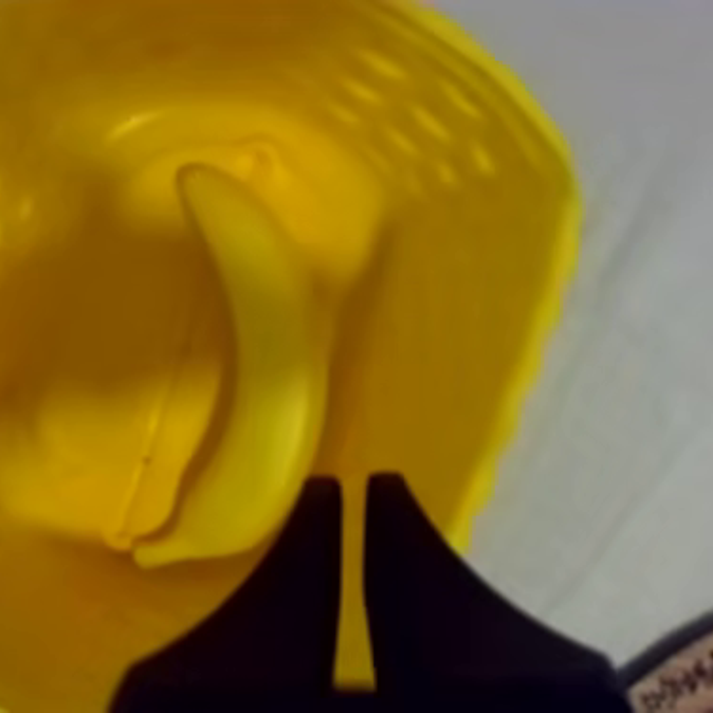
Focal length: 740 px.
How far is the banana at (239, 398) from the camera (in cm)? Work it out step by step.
Physical size ≈ 14.0 cm
Endpoints: (219, 556), (264, 207)
Size in the image = √((264 - 219)² + (556 - 207)²) = 352 px
Distance from the camera = focal length · physical size / size in the image = 740 · 14.0 / 352 = 29.4 cm
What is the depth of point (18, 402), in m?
0.267
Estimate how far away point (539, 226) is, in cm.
19.9
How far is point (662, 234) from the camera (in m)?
0.320
